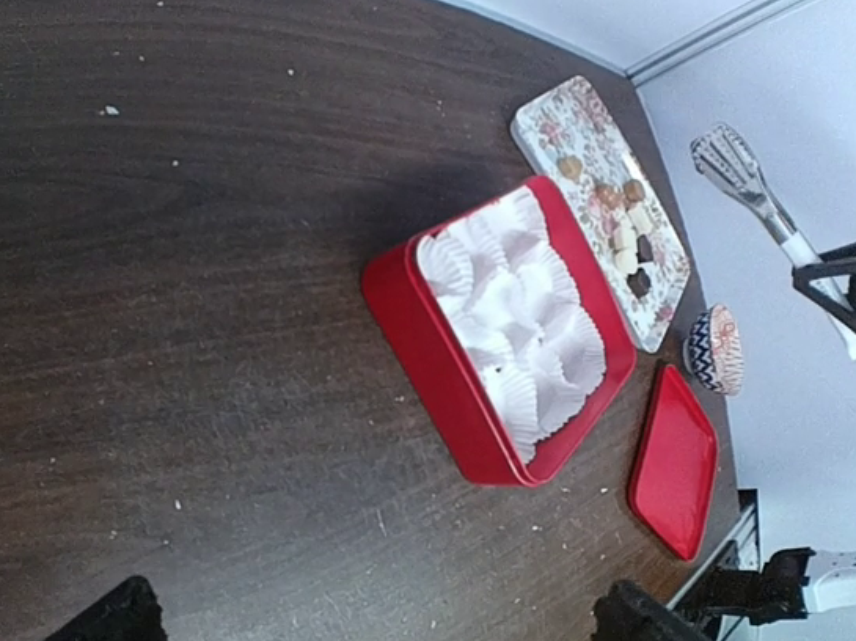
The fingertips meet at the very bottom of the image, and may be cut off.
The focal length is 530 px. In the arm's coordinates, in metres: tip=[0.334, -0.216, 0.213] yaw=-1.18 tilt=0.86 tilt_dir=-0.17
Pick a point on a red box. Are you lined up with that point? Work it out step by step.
Red box: at (412, 319)
Spot straight below the gripper: (179, 526)
Error right in the image: about 0.125 m
Error up in the image: about 0.127 m
Image right, in the arm's axes = (cos(yaw), sin(yaw)) = (cos(-1.18), sin(-1.18)) = (0.381, -0.925)
Image up, in the arm's axes = (-sin(yaw), cos(yaw)) = (0.925, 0.381)
Move = error right * image right + error up * image up = 0.125 * (0.381, -0.925) + 0.127 * (0.925, 0.381) = (0.165, -0.067) m
New position = tip + move = (0.334, -0.216) + (0.165, -0.067) = (0.499, -0.283) m
Distance to move = sqrt(0.165^2 + (-0.067)^2) = 0.178 m
Lined up (within 0.02 m)? 0.178 >= 0.02, so no
